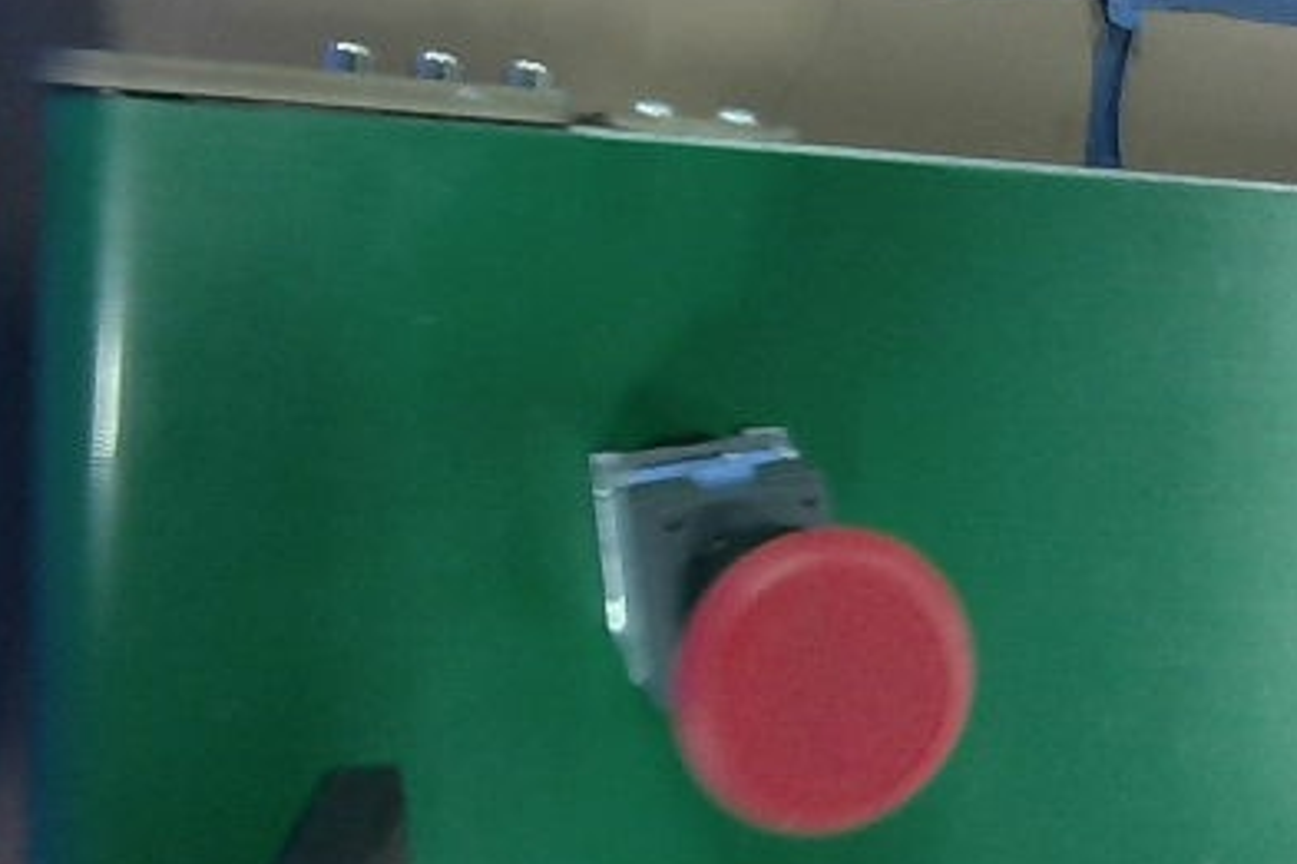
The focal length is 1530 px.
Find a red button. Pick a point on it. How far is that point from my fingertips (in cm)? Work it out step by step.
Where the fingertips would meet: at (862, 801), depth ≈ 16.0 cm
Red button: at (825, 667), depth ≈ 20.9 cm
Ahead = object depth - fingertip depth = 20.9 - 16.0 = 4.9 cm
Right of the fingertips ≈ -0.1 cm
Down from the fingertips ≈ -0.1 cm
Total distance = √(ahead² + right² + down²) = √(4.9² + (-0.1)² + (-0.1)²) = 4.9 cm
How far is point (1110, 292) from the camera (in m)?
0.276
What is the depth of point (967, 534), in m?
0.270
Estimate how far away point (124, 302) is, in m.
0.230
